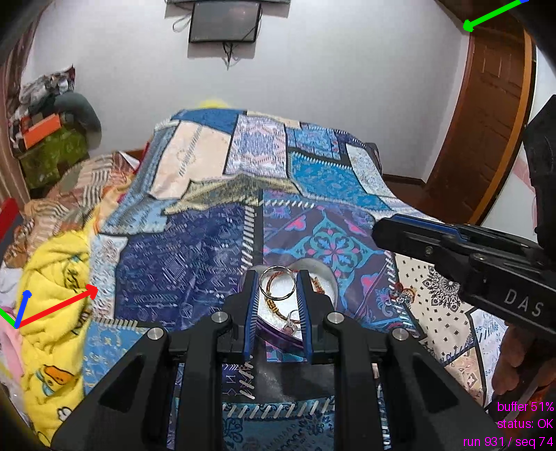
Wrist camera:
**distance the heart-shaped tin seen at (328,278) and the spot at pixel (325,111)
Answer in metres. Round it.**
1.4

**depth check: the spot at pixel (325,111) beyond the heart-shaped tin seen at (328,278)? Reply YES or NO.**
YES

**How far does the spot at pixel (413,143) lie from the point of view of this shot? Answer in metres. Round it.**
1.6

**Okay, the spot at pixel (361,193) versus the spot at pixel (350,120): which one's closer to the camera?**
spot at pixel (361,193)

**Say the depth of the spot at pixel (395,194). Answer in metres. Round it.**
1.7

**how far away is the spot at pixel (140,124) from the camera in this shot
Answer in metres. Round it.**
1.1

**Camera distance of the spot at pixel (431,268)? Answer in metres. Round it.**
0.3

